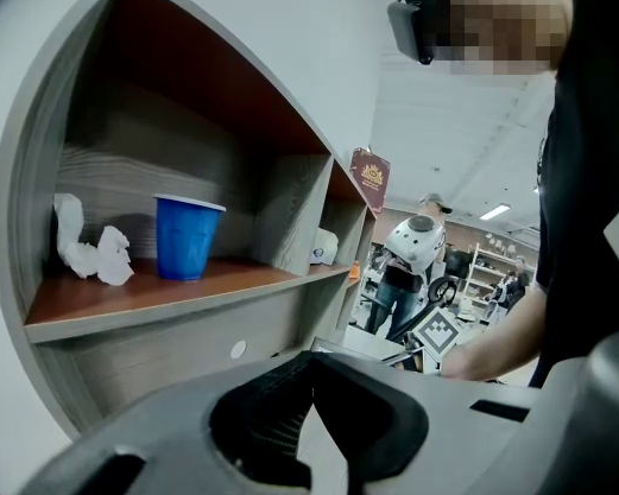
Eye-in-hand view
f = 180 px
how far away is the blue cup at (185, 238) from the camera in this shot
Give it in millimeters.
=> 146mm
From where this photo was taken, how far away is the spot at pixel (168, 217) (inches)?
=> 5.4in
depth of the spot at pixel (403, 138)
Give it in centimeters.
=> 247.6cm
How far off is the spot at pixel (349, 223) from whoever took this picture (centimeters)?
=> 57.2cm
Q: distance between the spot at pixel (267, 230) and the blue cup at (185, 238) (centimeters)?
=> 18.4cm
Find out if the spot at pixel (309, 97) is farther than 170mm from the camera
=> yes
